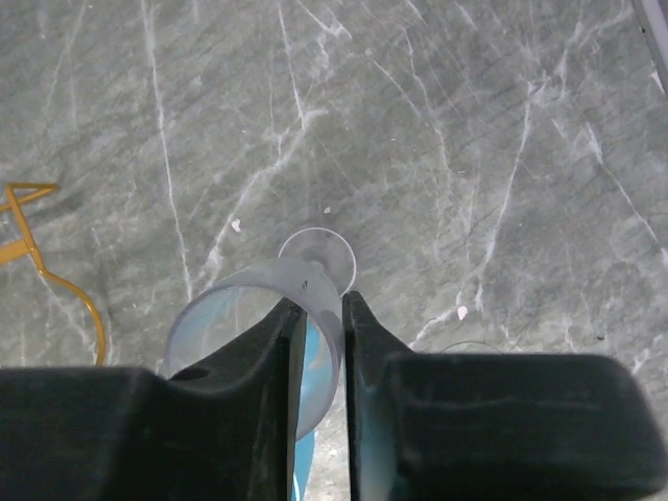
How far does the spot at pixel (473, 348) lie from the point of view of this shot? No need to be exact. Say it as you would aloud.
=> thirty-three centimetres
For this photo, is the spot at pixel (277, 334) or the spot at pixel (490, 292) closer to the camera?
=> the spot at pixel (277, 334)
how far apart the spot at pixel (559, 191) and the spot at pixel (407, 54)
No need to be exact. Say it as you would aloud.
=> sixteen centimetres
